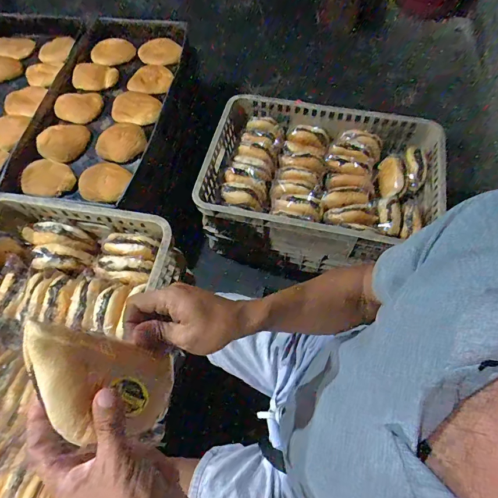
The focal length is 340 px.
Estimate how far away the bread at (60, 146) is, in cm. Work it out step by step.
Edge pixels: (35, 141), (90, 141)
Physical size ≈ 16.3 cm
Size in the image = 90 − 35 = 55 px
Depth = focal length × physical size ÷ size in the image = 340 × 16.3 ÷ 55 = 100.8 cm
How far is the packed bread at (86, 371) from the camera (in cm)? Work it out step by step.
Edge pixels: (25, 368), (173, 368)
Physical size ≈ 12.6 cm
Size in the image = 173 − 25 = 148 px
Depth = focal length × physical size ÷ size in the image = 340 × 12.6 ÷ 148 = 28.9 cm
